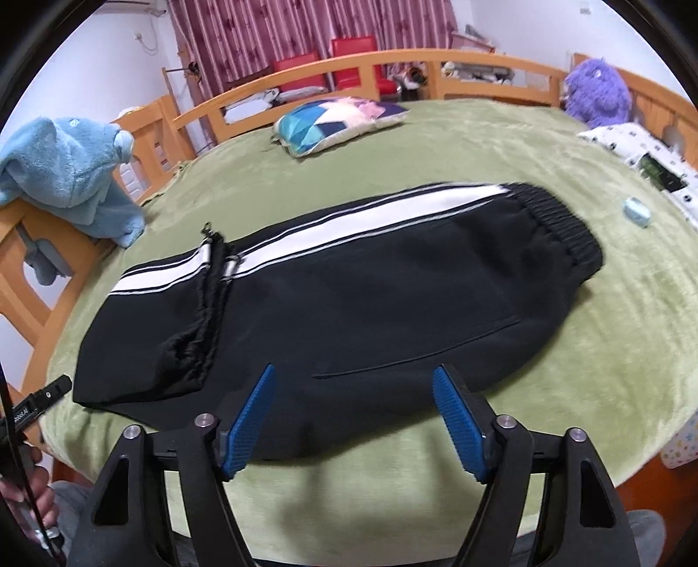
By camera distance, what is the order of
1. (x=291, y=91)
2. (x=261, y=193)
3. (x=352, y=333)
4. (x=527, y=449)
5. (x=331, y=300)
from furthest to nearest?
(x=291, y=91) → (x=261, y=193) → (x=331, y=300) → (x=352, y=333) → (x=527, y=449)

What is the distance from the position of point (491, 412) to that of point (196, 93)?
2.916 m

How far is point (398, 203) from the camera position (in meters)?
0.301

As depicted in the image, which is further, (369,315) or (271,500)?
(369,315)

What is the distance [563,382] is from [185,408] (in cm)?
32.1

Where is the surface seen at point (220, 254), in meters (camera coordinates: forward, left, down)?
(0.293, 0.162, -0.051)

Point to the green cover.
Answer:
(611, 349)

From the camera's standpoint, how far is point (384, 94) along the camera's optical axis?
143.3cm

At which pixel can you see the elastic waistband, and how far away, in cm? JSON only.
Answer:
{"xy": [563, 227], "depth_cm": 19.3}

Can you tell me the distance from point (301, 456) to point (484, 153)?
60.0cm

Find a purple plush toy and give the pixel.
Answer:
(598, 92)

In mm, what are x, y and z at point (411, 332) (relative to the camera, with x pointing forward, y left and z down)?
(205, -44, 27)

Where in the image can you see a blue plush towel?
[74,175]

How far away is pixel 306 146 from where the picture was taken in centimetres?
55.1

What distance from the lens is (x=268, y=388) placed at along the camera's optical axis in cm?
10.2

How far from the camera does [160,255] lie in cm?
43.5

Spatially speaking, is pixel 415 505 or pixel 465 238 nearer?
pixel 415 505

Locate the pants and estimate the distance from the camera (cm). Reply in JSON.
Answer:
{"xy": [349, 301], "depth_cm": 24.4}

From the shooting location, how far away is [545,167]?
1.313ft

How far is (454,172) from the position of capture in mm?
416

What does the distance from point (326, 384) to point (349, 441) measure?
47mm

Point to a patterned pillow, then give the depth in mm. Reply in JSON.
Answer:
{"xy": [336, 118], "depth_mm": 569}

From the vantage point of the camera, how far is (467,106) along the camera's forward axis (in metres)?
0.759
